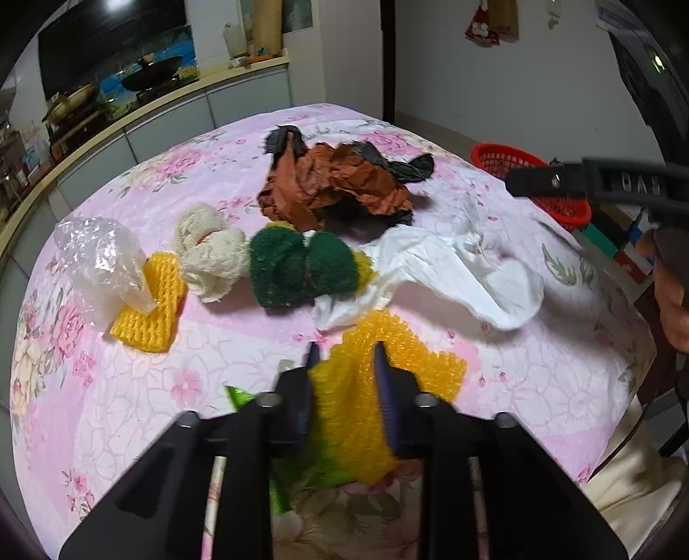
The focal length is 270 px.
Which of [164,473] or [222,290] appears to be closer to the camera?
[164,473]

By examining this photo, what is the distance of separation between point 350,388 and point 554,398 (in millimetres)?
122

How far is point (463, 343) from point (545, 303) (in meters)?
0.08

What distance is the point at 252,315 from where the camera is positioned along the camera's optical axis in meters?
0.16

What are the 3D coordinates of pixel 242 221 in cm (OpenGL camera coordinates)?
(-8.6, 5.6, -21.1)

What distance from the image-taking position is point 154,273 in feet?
0.53

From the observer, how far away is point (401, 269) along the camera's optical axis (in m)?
0.15

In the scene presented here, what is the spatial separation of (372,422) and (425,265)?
88 millimetres

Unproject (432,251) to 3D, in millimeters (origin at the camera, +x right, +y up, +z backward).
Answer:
(51, 20, -144)

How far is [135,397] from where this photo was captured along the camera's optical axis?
4.70 inches

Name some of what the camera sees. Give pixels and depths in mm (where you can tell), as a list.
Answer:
- green wrapper (241, 396)
- yellow foam net (352, 409)
- cream cloth wad (211, 254): 135 mm
- clear plastic bag (99, 262)
- pink floral tablecloth (128, 387): 123 mm

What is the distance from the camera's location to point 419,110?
195.0 cm

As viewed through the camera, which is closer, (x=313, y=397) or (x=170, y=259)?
(x=313, y=397)

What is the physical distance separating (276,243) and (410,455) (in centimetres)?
11.0

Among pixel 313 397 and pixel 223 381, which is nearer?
pixel 313 397

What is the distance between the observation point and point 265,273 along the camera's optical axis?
0.13 meters

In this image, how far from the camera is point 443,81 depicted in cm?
156.0

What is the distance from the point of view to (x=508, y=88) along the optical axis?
1.20m
